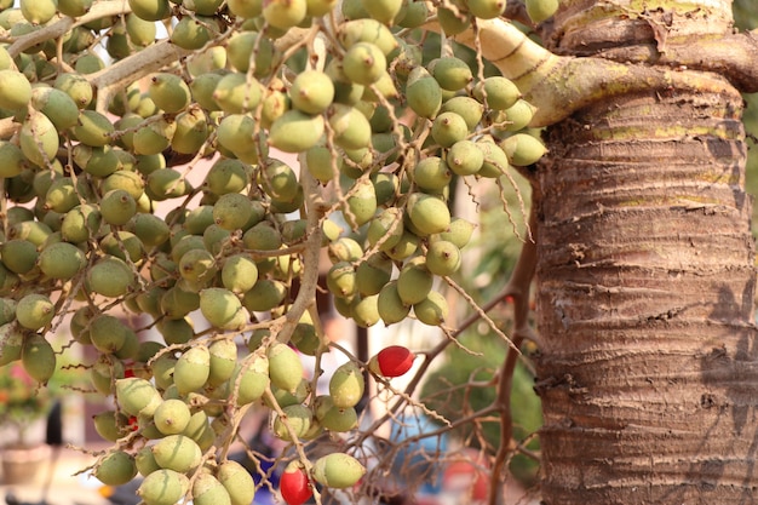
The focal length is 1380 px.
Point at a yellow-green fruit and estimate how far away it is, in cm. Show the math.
Location: (39, 139)
Endpoints: (34, 112), (44, 166)
Size in pixels = sqrt((44 - 34)^2 + (166 - 112)^2) = 55 px
Physical size: about 3.2 cm
Depth = focal length * physical size / size in pixels = 1380 * 3.2 / 55 = 80.3 cm
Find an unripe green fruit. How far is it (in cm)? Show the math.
Location: (367, 34)
Endpoints: (340, 29), (396, 40)
Size in pixels = sqrt((396 - 340)^2 + (40 - 29)^2) = 57 px
Physical size: about 2.9 cm
Depth = focal length * physical size / size in pixels = 1380 * 2.9 / 57 = 70.2 cm
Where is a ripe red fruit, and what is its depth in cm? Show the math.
Location: (391, 361)
Endpoints: (368, 366), (414, 356)
Size in pixels = sqrt((414 - 368)^2 + (366 - 356)^2) = 47 px
Physical size: about 2.8 cm
Depth = focal length * physical size / size in pixels = 1380 * 2.8 / 47 = 82.2 cm
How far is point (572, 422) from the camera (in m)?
0.956
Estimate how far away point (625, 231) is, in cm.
94.5
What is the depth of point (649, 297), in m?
0.935
